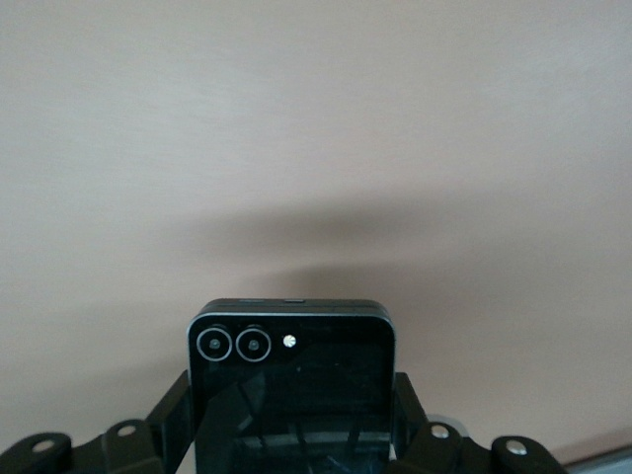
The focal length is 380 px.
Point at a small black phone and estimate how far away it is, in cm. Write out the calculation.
Pixel: (292, 375)
Opposite edges: (191, 386), (392, 386)
Size in pixels = 392 - 191 = 201 px
Actual size ≈ 7.1 cm
Depth = focal length * actual size / size in pixels = 380 * 7.1 / 201 = 13.4 cm
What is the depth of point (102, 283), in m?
0.244
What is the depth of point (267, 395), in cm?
13.3
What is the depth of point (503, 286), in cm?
27.8
